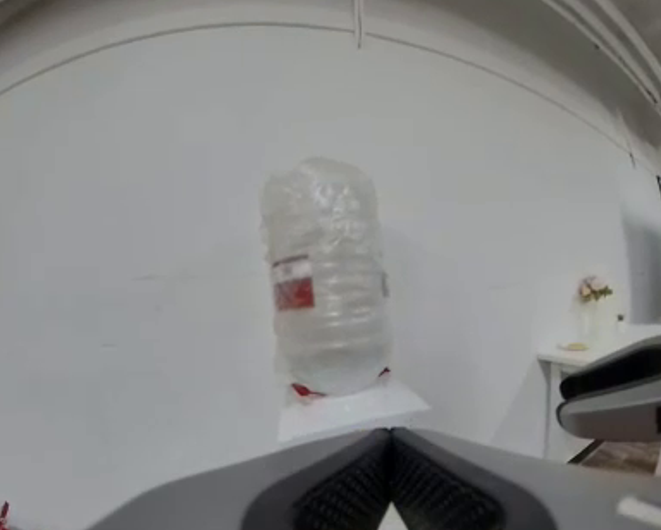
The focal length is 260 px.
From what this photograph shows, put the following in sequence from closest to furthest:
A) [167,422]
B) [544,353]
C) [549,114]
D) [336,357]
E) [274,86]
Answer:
[336,357], [167,422], [544,353], [274,86], [549,114]

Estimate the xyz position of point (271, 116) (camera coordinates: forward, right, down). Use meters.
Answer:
(0.895, -0.222, -0.532)

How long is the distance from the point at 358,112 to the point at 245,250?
26.37 inches

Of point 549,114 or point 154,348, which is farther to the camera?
point 549,114

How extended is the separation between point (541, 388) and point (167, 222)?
1509 millimetres

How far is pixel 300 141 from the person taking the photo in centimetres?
88.2

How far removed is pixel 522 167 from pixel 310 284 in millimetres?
1199

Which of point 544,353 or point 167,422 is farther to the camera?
point 544,353

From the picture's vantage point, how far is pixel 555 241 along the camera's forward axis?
965 millimetres

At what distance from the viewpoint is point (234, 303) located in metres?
0.73

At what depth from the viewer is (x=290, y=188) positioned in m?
0.55

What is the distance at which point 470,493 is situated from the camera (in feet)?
0.16

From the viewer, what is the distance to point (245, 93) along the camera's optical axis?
0.91m

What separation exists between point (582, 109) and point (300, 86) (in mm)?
2197

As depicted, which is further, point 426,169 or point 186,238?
point 426,169

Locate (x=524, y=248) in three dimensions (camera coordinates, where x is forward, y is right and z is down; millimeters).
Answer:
(921, 813, -94)

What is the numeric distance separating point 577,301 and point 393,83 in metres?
1.35

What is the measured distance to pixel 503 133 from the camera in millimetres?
1064

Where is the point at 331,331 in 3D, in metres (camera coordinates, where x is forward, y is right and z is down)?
(0.521, 0.000, 0.135)

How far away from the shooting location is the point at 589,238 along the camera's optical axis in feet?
3.38

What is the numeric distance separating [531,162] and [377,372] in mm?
1298

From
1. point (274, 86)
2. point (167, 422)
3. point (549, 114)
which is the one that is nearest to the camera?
point (167, 422)

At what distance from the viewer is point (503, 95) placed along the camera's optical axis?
3.759 feet
